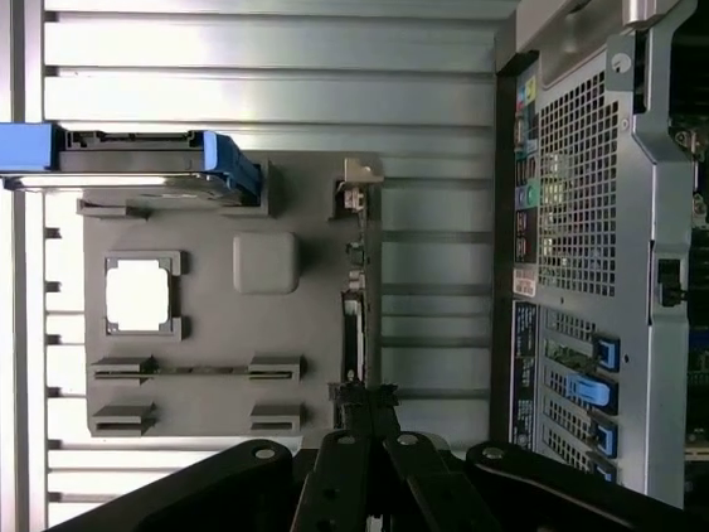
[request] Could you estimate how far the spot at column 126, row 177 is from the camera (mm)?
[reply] about 210 millimetres
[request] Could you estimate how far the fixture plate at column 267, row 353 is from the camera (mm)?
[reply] about 363 millimetres
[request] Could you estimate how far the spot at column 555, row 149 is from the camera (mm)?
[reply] about 296 millimetres
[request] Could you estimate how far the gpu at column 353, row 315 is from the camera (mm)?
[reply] about 291 millimetres
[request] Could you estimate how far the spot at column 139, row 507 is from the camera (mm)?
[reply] about 81 millimetres
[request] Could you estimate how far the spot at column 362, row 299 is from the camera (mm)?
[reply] about 292 millimetres
